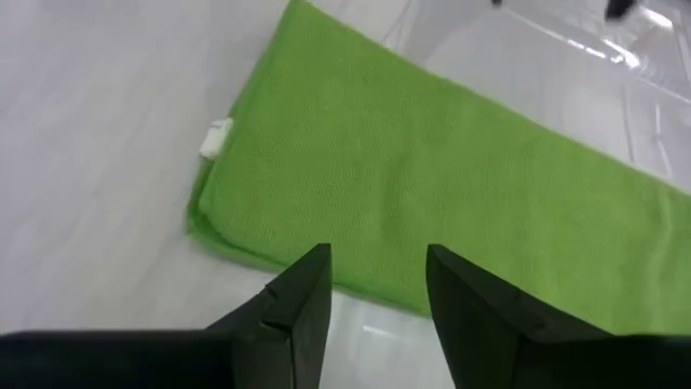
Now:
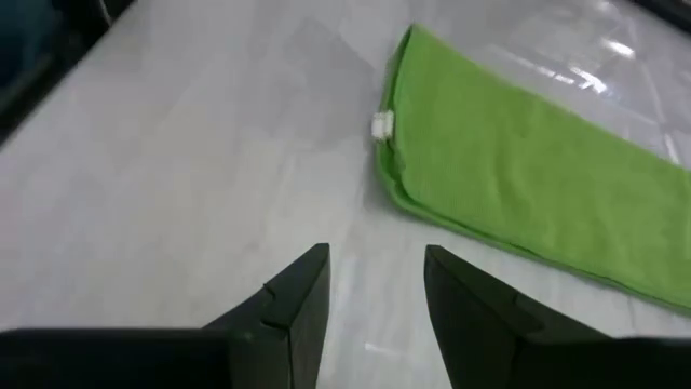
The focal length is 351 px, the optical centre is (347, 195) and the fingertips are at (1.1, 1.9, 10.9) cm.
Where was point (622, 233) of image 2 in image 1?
[559, 275]
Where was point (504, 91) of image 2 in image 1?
[422, 84]
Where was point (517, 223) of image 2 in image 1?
[403, 268]
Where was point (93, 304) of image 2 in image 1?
out of view
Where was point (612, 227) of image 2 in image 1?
[545, 266]
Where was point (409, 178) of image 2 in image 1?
[226, 210]
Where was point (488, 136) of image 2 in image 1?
[382, 147]
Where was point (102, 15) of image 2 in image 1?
out of view
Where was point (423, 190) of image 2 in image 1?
[254, 226]
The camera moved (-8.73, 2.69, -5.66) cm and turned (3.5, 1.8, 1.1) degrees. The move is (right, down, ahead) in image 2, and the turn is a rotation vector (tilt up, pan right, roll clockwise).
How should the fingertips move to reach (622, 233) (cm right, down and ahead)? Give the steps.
Same point in image 1: (559, 275)
Lens distortion: small
Without the rotation = (559, 275) rotated by (-3.5, -1.8, -1.1) degrees = (549, 292)
Disparity in x = 549 − 622 = -73 px
Pixels from centre = 549 − 347 = 202 px
Depth = (focal length × move right − pixels from centre × move ahead) ÷ disparity = (351 × (-8.73) − 202 × (-5.66)) ÷ (-73) = (-3064.23 − (-1143.32)) ÷ (-73) = -1920.91 ÷ (-73) = 26.3 cm
Right of the camera ≈ 21.0 cm
Down from the camera ≈ 2.9 cm
From the fingertips = (right, down, depth) − fingertips = (21.0, 2.9, 26.3) − (1.1, 1.9, 10.9) = (19.9, 1.0, 15.4) cm
Would the fingertips close on that exact spot? no
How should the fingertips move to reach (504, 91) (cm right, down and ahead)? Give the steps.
Same point in image 1: (422, 84)
Lens distortion: small
Without the rotation = (422, 84) rotated by (-3.5, -1.8, -1.1) degrees = (407, 106)
Disparity in x = 407 − 504 = -97 px
Pixels from centre = 407 − 347 = 60 px
Depth = (focal length × move right − pixels from centre × move ahead) ÷ disparity = (351 × (-8.73) − 60 × (-5.66)) ÷ (-97) = (-3064.23 − (-339.6)) ÷ (-97) = -2724.63 ÷ (-97) = 28.1 cm
Right of the camera ≈ 12.7 cm
Down from the camera ≈ -8.4 cm
From the fingertips = (right, down, depth) − fingertips = (12.7, -8.4, 28.1) − (1.1, 1.9, 10.9) = (11.6, -10.3, 17.2) cm
Would the fingertips close on that exact spot? no
